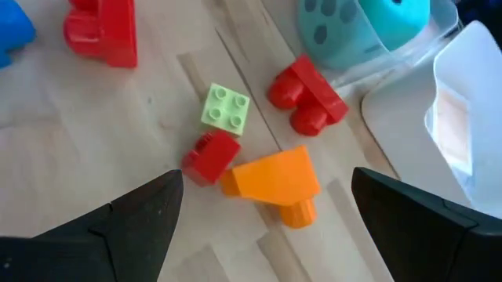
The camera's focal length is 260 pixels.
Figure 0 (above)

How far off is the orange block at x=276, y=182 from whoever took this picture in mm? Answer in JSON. {"result_mm": 176}
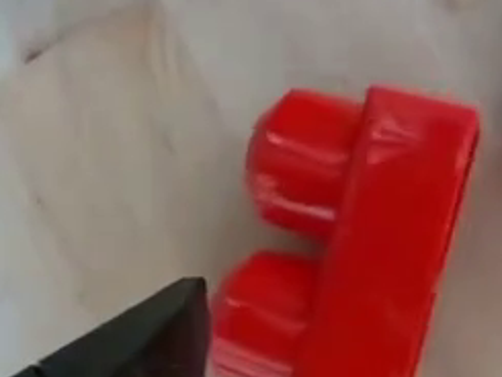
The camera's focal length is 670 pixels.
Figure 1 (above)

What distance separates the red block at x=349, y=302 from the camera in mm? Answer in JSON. {"result_mm": 110}
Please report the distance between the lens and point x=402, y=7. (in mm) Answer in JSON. {"result_mm": 135}
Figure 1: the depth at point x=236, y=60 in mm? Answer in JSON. {"result_mm": 143}
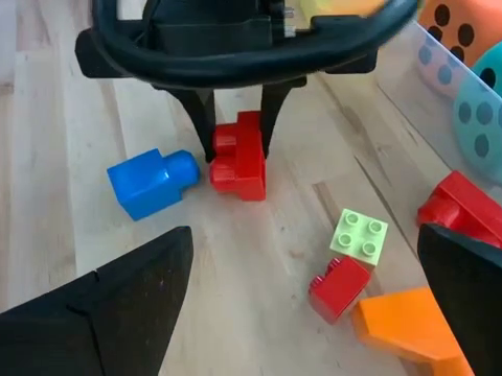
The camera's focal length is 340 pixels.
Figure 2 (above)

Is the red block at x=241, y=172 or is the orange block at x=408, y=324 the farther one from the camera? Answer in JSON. {"result": "red block"}
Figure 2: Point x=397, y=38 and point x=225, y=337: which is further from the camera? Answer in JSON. {"result": "point x=397, y=38"}
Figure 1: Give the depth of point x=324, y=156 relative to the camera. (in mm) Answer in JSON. {"result_mm": 112}
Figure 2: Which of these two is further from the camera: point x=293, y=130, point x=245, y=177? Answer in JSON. {"result": "point x=293, y=130"}
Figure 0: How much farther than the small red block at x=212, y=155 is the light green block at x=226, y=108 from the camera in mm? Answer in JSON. {"result_mm": 24}
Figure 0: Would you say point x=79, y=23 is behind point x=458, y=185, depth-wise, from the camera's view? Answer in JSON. {"result": false}
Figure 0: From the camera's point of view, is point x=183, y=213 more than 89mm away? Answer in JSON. {"result": true}
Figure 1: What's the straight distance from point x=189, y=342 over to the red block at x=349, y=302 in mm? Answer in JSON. {"result_mm": 29}
